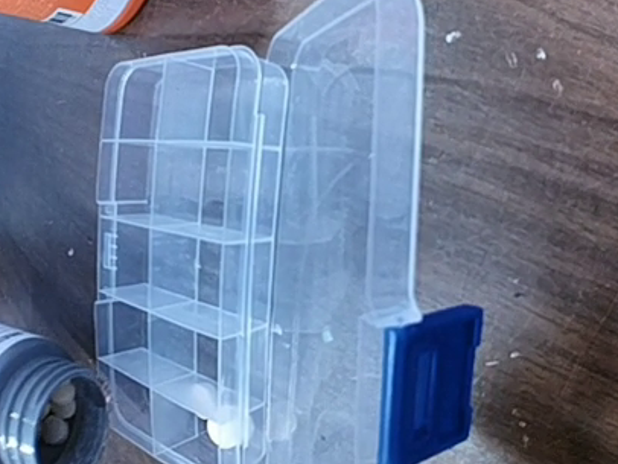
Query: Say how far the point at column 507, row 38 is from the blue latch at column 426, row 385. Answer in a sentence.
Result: From the point at column 507, row 38 to the blue latch at column 426, row 385 it is 77 millimetres.
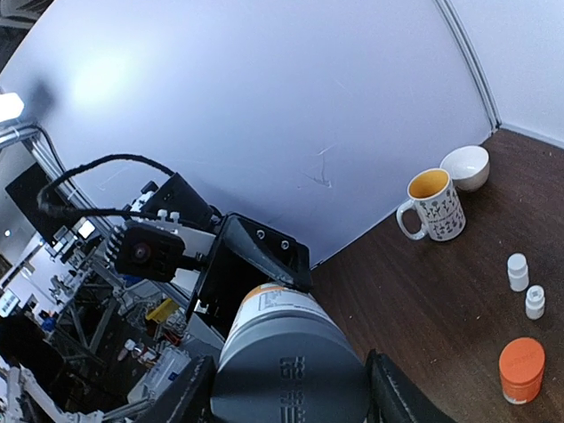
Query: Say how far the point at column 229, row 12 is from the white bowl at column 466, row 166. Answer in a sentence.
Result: From the point at column 229, row 12 to the white bowl at column 466, row 166 it is 613 millimetres.
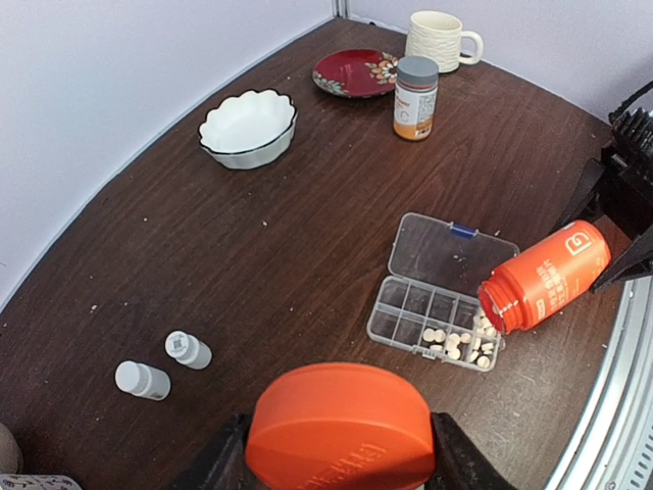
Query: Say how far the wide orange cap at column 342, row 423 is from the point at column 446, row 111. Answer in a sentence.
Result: From the wide orange cap at column 342, row 423 to the point at column 446, row 111 it is 511 millimetres.
